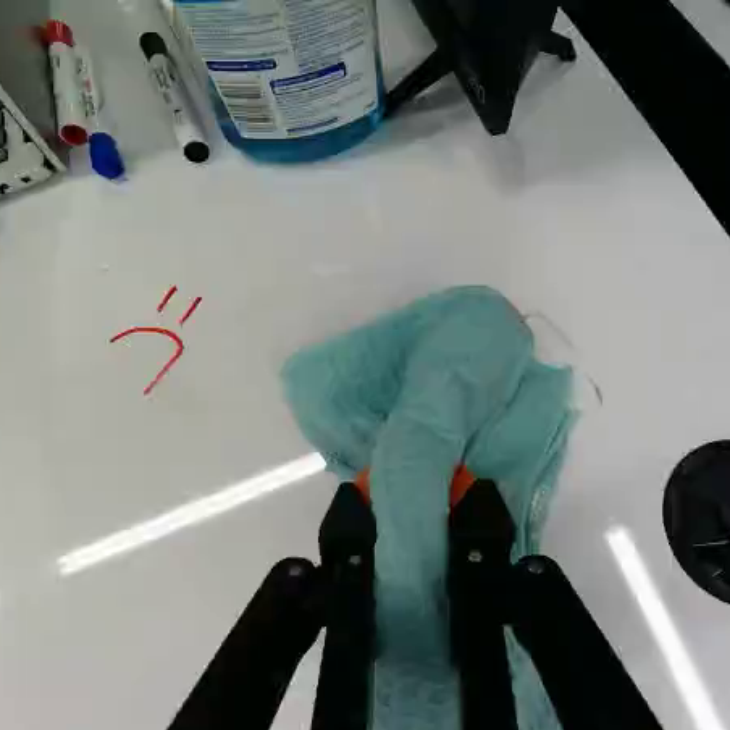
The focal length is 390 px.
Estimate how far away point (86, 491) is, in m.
0.222
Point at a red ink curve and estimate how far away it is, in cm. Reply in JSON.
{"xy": [180, 346], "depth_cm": 24.1}
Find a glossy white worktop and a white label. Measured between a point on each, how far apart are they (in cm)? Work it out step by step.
Glossy white worktop: at (49, 454), depth ≈ 22.6 cm
White label: at (291, 73), depth ≈ 21.0 cm
Difference across the image ≈ 26.0 cm
Depth difference = 22.6 − 21.0 = 1.6 cm
Distance = √(difference across the image² + depth difference²) = √(26.0² + 1.6²) = 26.0 cm
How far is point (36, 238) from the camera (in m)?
0.258
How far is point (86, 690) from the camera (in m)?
0.199
